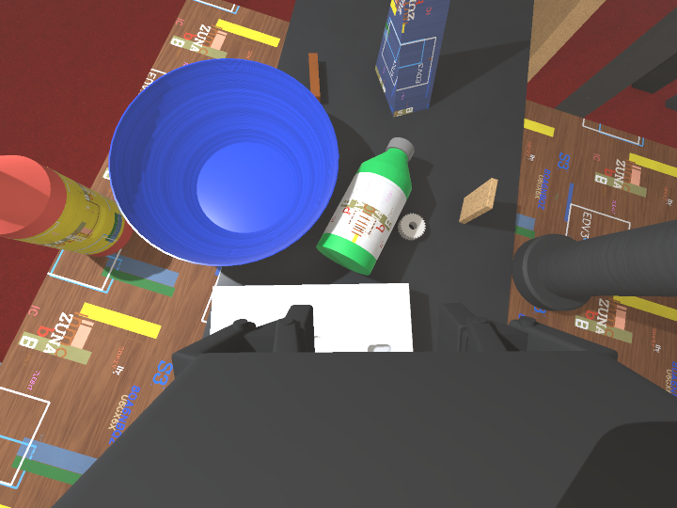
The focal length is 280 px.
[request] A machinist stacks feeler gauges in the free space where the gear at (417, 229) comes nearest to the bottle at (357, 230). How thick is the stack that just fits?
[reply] 0.5 in
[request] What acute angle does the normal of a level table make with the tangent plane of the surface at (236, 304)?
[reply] 90°
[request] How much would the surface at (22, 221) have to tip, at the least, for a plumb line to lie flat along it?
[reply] 33°
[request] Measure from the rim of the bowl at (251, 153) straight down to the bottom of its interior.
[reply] 2.8 in
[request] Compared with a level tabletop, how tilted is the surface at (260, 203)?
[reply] 0°
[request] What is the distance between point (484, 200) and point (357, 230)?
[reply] 5.6 in
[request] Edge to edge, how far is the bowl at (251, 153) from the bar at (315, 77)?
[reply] 2.1 in
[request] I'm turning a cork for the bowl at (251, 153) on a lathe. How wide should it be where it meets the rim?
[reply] 8.1 in
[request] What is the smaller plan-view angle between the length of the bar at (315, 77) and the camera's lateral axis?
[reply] 86°
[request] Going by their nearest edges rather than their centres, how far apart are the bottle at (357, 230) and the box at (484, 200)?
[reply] 2.9 in
